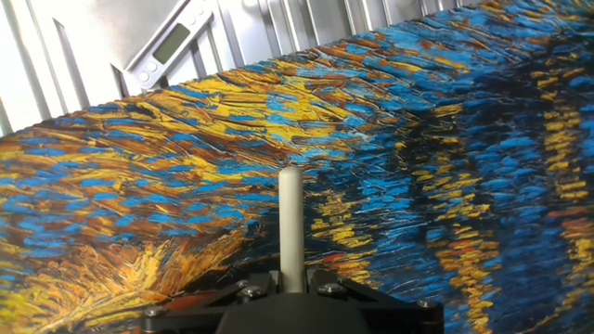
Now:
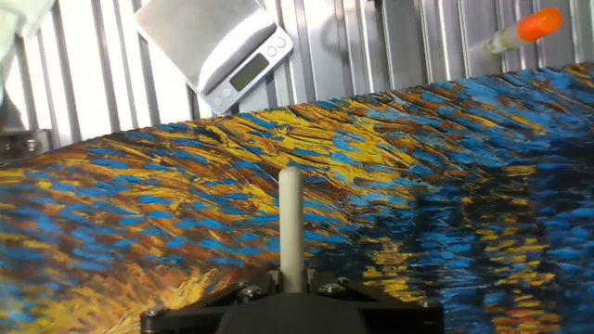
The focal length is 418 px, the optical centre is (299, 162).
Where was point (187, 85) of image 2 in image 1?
[111, 64]
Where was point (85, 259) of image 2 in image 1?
[37, 247]
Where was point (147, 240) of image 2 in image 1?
[95, 222]
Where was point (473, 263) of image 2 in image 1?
[413, 203]
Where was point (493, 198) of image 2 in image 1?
[424, 139]
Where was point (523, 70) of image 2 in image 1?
[441, 11]
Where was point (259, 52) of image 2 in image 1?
[178, 22]
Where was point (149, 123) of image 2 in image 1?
[79, 107]
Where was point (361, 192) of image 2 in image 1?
[300, 150]
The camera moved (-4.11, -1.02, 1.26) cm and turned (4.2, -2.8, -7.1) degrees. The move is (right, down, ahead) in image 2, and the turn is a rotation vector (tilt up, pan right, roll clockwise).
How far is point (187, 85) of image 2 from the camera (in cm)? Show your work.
Match in image 1: (111, 64)
Lens distortion: small
With the camera's turn undone = (111, 64) rotated by (-4.2, 2.8, 7.1) degrees = (149, 77)
Disparity in x = 149 - 187 = -38 px
Pixels from centre = 149 - 299 = -150 px
Depth = (focal length × move right - pixels from centre × move ahead) / disparity = (418 × (-4.11) - (-150) × 1.26) / (-38) = (-1717.98 - (-189)) / (-38) = -1528.98 / (-38) = 40.2 cm
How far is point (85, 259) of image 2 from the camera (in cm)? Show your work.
Match in image 1: (37, 247)
Lens distortion: small
With the camera's turn undone = (37, 247) rotated by (-4.2, 2.8, 7.1) degrees = (51, 245)
Disparity in x = 51 - 85 = -34 px
Pixels from centre = 51 - 299 = -248 px
Depth = (focal length × move right - pixels from centre × move ahead) / disparity = (418 × (-4.11) - (-248) × 1.26) / (-34) = (-1717.98 - (-312.48)) / (-34) = -1405.5 / (-34) = 41.3 cm
